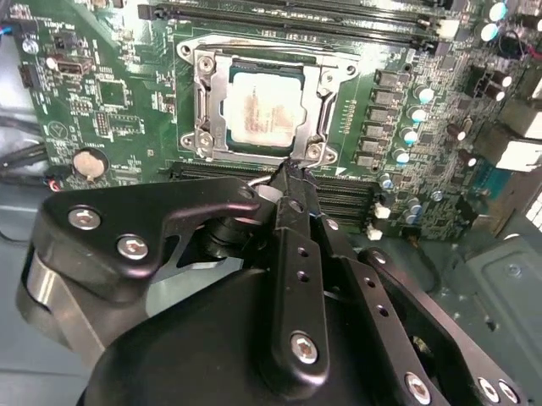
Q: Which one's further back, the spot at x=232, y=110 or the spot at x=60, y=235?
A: spot at x=232, y=110
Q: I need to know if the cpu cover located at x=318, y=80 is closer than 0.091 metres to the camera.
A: no
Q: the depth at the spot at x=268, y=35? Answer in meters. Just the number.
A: 0.180
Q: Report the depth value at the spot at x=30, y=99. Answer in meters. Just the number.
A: 0.219
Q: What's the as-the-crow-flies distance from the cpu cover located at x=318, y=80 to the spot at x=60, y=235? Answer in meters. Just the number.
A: 0.160
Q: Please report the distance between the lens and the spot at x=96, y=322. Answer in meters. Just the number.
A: 0.063
